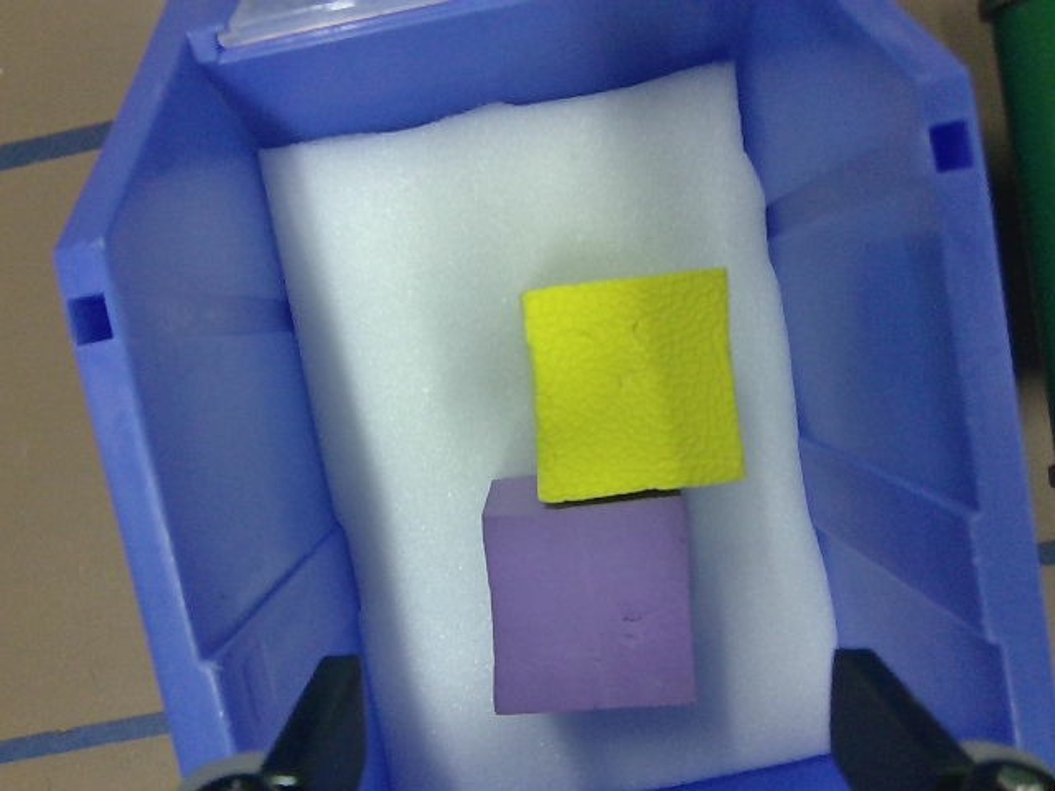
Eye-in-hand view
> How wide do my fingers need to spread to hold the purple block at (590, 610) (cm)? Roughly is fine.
6 cm or so.
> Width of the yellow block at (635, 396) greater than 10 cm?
No
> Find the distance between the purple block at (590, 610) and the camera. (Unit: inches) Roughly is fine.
9 in.
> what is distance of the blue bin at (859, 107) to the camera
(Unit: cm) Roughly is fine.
19 cm or so.
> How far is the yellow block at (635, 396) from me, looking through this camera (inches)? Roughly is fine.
8 in or so.
